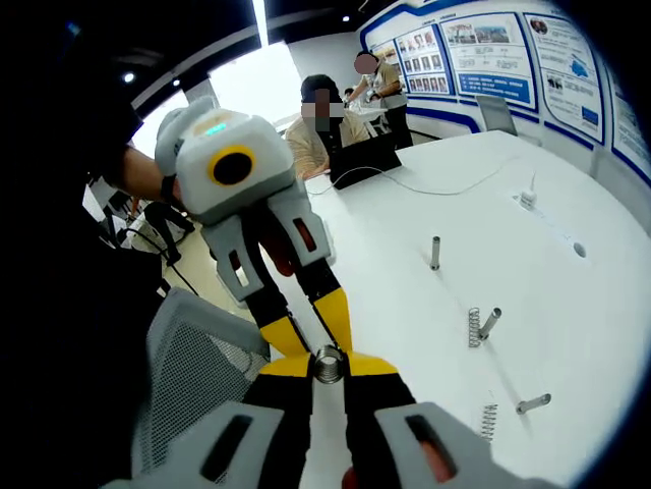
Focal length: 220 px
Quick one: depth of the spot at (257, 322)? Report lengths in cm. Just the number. 12.4
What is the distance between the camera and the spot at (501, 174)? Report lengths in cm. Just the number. 43.0
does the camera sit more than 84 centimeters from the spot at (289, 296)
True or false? False
